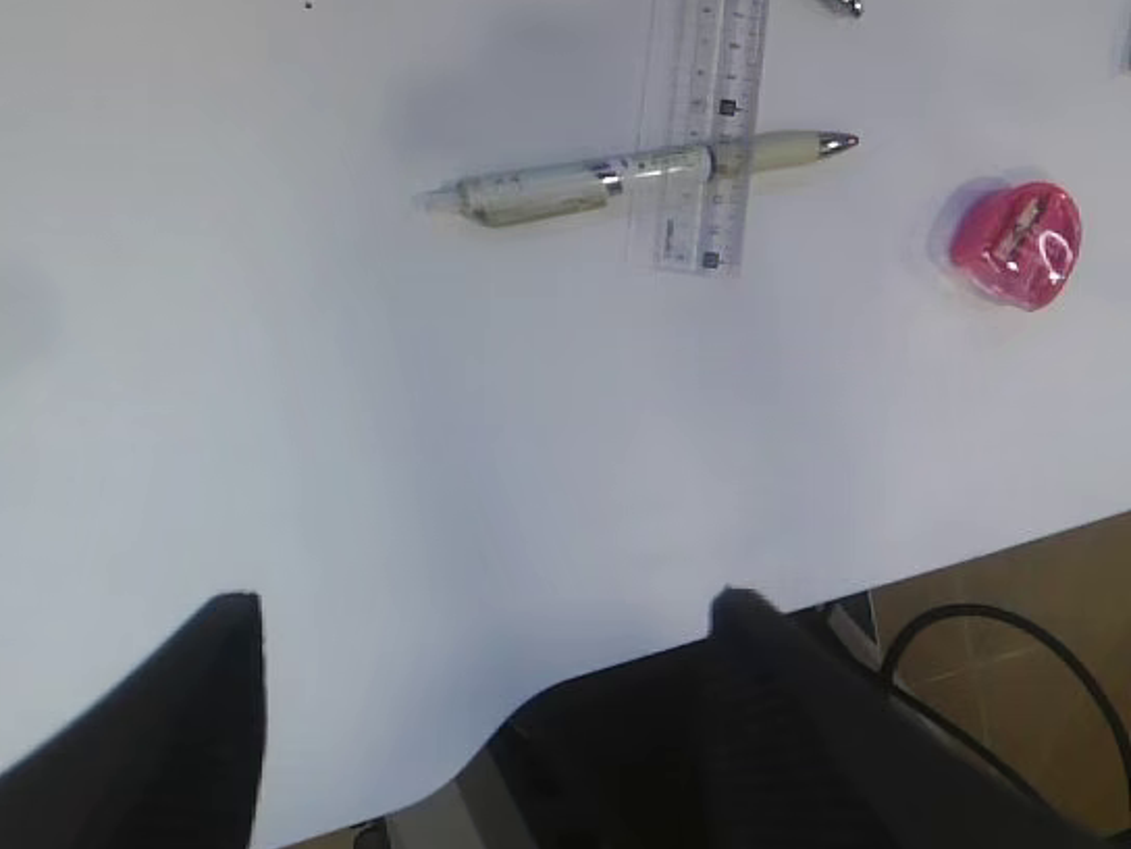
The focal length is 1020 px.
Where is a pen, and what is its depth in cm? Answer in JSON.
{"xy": [633, 173], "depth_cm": 33.7}
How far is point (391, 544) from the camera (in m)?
0.332
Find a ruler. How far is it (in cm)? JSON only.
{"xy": [716, 96], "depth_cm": 34.4}
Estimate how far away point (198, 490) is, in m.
0.321
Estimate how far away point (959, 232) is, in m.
0.361
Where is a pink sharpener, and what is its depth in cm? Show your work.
Pixel: (1017, 242)
Opposite edges: (990, 297), (1047, 181)
Size in pixels = √((1047 − 990)² + (297 − 181)²) = 129 px
True size ≈ 4.3 cm
Distance = focal length × true size / size in pixels = 1020 × 4.3 / 129 = 34.0 cm
